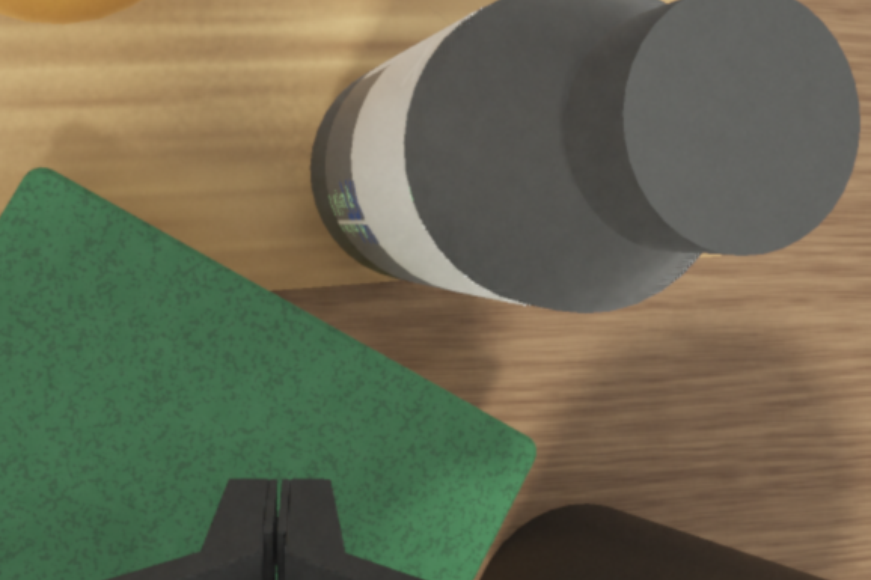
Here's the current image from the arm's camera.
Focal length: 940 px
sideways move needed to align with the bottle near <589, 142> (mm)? Right: 37 mm
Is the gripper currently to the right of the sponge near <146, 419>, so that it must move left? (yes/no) Yes
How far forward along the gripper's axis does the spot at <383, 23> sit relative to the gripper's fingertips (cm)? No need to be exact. About 9 cm
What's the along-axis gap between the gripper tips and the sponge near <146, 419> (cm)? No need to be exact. About 2 cm
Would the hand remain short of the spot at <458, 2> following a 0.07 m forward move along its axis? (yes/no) Yes
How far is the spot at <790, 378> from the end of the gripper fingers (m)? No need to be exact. About 0.15 m
